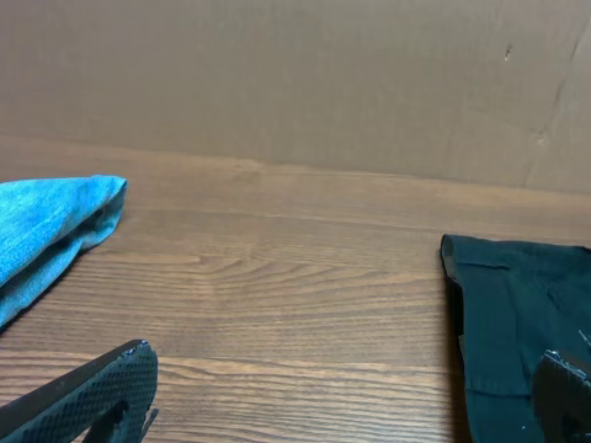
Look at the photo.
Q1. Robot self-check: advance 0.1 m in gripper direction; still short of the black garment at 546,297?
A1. yes

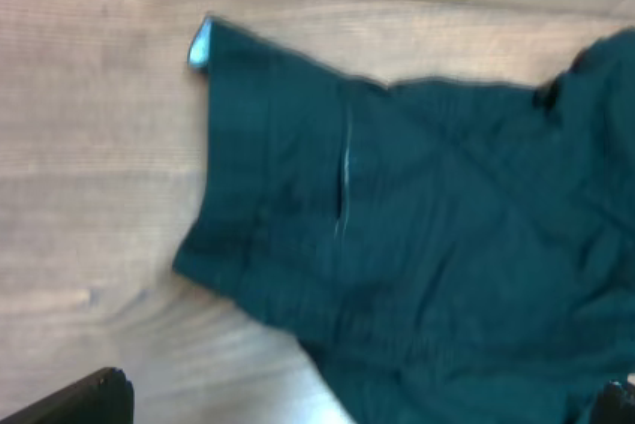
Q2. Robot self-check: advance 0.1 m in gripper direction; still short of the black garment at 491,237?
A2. yes

